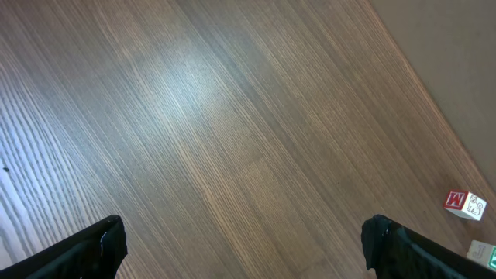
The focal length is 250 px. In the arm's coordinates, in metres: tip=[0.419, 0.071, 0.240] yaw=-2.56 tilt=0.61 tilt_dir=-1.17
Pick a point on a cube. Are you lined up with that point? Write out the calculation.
Cube: pixel (463, 204)
Going straight down, the gripper lands at: (223, 191)
Gap right in the picture: about 0.336 m
Gap up in the picture: about -0.015 m
Picture right, in the arm's axes = (cos(yaw), sin(yaw)) = (cos(-2.56), sin(-2.56)) = (-0.836, -0.549)
Picture up, in the arm's axes = (-sin(yaw), cos(yaw)) = (0.549, -0.836)
Move = gap right * picture right + gap up * picture up = 0.336 * (-0.836, -0.549) + (-0.015) * (0.549, -0.836) = (-0.289, -0.172) m
New position = tip + move = (0.419, 0.071) + (-0.289, -0.172) = (0.130, -0.101) m
Distance to move = sqrt((-0.289)^2 + (-0.172)^2) = 0.336 m
Lined up (within 0.02 m)? 0.336 >= 0.02, so no
